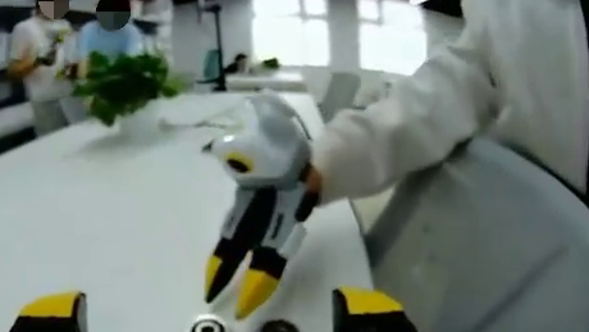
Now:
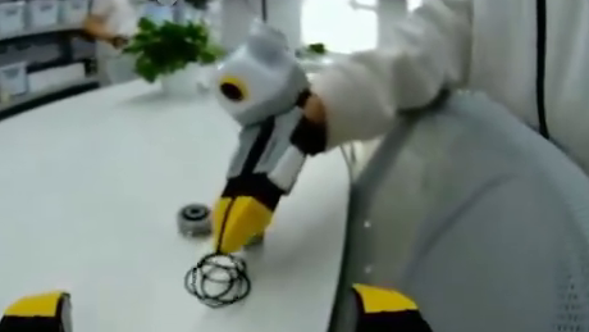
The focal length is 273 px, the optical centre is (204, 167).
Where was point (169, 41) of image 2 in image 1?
[127, 78]
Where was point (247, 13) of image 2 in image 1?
[200, 35]
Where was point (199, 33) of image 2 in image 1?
[157, 67]
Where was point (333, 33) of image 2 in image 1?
[285, 47]
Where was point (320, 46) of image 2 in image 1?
[274, 62]
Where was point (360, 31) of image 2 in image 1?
[311, 42]
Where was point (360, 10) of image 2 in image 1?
[310, 21]
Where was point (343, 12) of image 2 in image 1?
[294, 24]
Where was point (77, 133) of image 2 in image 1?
[34, 199]
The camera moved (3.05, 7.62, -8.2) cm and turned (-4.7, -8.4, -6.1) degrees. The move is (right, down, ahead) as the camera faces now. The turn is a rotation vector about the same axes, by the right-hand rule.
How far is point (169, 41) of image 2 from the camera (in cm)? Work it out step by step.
In image 1: (127, 78)
Lens distortion: too large to triangulate
Estimated depth: about 84.5 cm
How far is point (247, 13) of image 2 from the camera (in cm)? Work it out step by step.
In image 1: (200, 35)
Lens distortion: too large to triangulate
Estimated depth: about 463.0 cm
